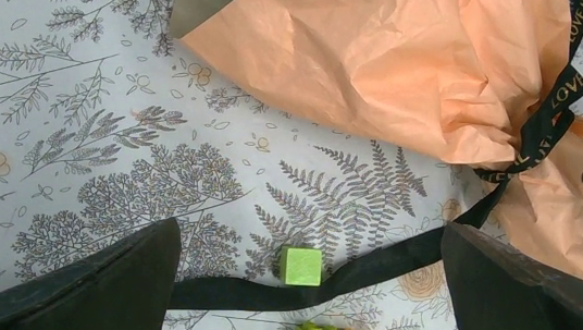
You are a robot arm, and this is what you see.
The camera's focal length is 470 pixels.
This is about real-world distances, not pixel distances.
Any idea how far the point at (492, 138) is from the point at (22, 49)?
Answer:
32.2cm.
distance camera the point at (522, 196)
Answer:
31.8cm.
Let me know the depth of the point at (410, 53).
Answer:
27.1cm.
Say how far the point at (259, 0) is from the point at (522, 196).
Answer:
22.0cm.
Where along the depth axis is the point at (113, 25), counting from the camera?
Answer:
33.7cm.
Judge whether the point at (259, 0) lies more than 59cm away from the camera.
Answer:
No.
